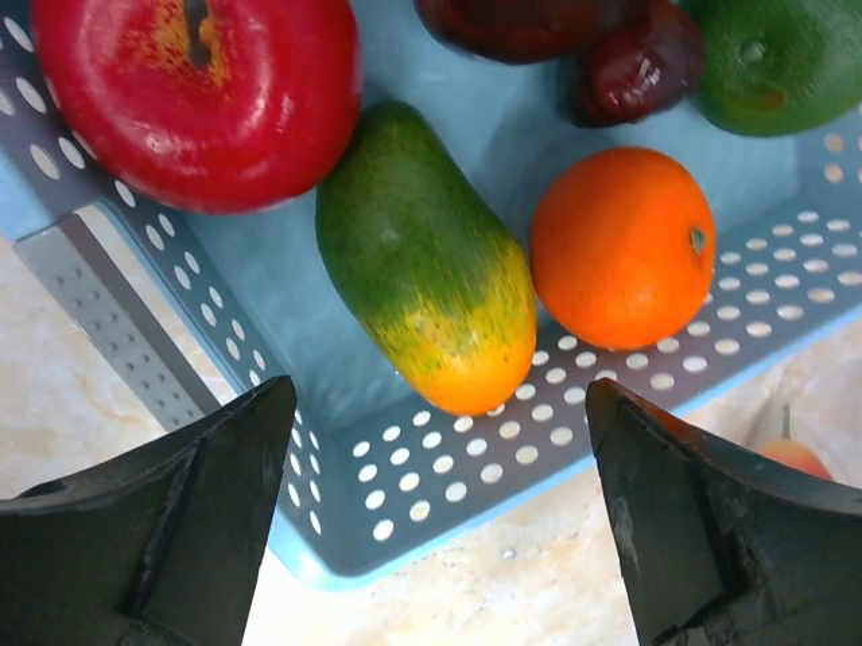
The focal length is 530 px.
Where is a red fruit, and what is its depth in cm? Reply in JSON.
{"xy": [237, 131], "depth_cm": 12.9}
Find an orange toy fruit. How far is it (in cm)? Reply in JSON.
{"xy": [624, 228], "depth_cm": 17.8}
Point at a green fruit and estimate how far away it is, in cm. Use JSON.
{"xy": [426, 268], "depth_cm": 17.0}
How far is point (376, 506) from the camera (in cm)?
20.1
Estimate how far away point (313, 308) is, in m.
0.224
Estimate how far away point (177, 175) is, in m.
0.131
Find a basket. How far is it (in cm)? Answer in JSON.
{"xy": [391, 477], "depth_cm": 21.0}
